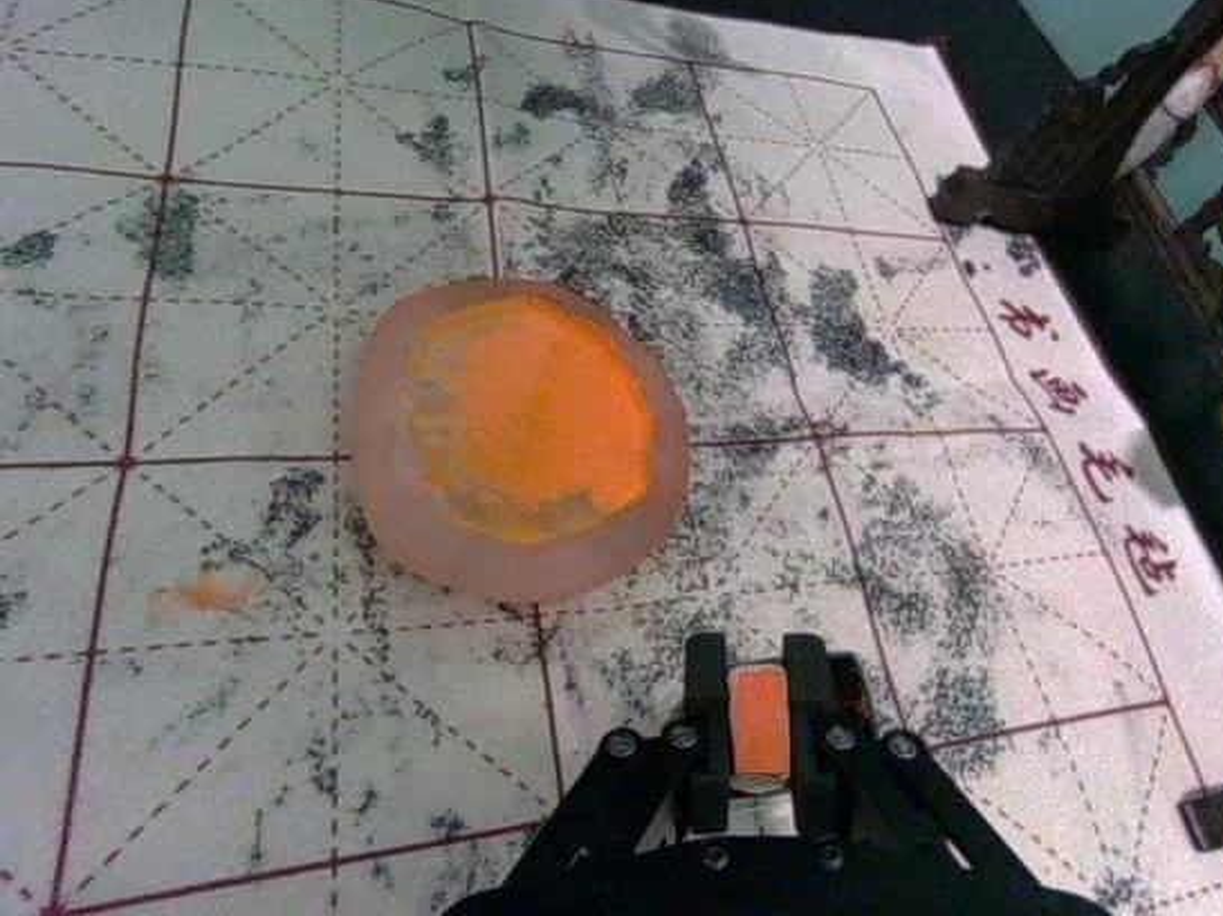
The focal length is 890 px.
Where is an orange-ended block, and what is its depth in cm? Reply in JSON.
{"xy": [761, 728], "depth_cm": 14.9}
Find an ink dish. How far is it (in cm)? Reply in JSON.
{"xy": [389, 436], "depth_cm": 23.6}
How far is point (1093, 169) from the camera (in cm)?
36.8
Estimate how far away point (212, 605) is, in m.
0.208
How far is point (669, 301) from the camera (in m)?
0.313
